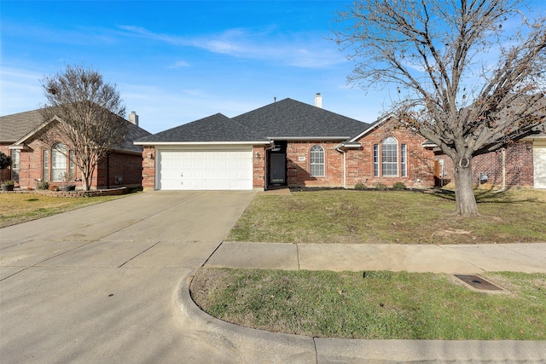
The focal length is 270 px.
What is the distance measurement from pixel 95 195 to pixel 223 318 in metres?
15.0

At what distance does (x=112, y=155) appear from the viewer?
17.7 m

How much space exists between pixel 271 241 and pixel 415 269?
287cm

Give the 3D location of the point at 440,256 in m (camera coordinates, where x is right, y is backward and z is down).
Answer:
(3.21, -5.11, 1.42)

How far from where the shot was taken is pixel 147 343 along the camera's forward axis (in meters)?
2.71

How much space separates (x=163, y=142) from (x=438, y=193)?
1479 cm

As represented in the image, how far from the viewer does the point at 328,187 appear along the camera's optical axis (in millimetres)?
17469

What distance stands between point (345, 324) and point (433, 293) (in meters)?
1.50

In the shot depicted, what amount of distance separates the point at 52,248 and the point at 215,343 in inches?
196

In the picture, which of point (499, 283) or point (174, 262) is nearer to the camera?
point (499, 283)

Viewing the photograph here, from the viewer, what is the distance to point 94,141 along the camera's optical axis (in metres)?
14.9

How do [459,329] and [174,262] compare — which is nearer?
[459,329]

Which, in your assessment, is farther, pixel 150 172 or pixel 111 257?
pixel 150 172

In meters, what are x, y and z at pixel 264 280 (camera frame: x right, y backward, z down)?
(-0.13, -3.89, 1.43)

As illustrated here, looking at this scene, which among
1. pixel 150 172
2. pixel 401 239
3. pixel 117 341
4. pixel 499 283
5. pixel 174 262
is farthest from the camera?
pixel 150 172

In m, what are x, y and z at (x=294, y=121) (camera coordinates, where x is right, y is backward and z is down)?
(1.61, -19.70, -4.48)

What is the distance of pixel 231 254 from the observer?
5.12m

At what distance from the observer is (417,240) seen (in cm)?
616

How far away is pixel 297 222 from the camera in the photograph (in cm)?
759

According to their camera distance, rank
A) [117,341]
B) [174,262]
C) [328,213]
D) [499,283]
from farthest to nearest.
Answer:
[328,213] > [174,262] > [499,283] > [117,341]

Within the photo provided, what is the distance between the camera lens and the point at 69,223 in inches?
309

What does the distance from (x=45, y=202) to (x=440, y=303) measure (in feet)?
51.9

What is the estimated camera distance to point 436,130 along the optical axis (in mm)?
8945
